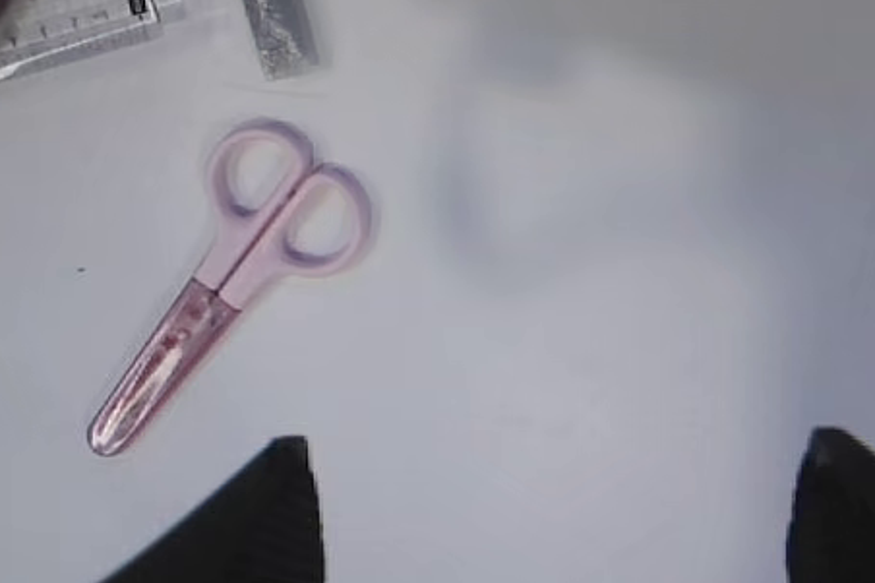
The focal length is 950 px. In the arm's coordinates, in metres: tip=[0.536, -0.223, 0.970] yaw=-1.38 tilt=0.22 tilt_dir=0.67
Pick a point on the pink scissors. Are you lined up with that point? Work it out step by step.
Pink scissors: pixel (225, 277)
Spot straight below the gripper: (596, 210)
Offset right in the image ≈ -0.116 m
Offset up in the image ≈ -0.022 m
Image right, in the arm's axes = (cos(yaw), sin(yaw)) = (cos(-1.38), sin(-1.38)) = (0.190, -0.982)
Image up, in the arm's axes = (-sin(yaw), cos(yaw)) = (0.982, 0.190)
Move = offset right · image right + offset up · image up = -0.116 · (0.190, -0.982) + (-0.022) · (0.982, 0.190) = (-0.044, 0.110) m
Goal = tip + move = (0.536, -0.223) + (-0.044, 0.110) = (0.492, -0.113) m
Length of the move = √((-0.044)² + 0.110²) = 0.118 m
Lined up (within 0.02 m)? 0.118 ≥ 0.02, so no
